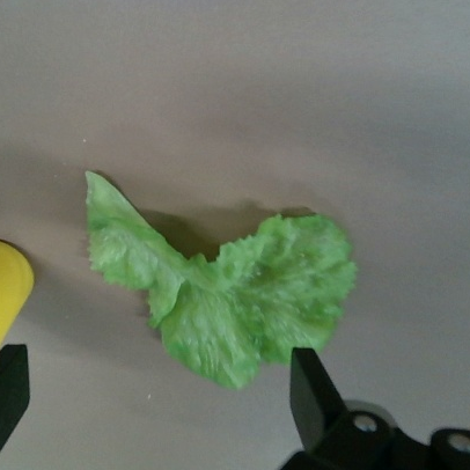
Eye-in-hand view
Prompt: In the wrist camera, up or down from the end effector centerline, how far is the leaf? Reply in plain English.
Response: Relative to where the jaws point in the wrist view, the leaf is 0.4 centimetres up.

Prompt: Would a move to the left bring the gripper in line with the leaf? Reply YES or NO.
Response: NO.

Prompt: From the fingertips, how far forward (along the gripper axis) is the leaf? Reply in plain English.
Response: Along the gripper's pointing direction, the leaf lies ahead of the fingertips by 7.2 centimetres.

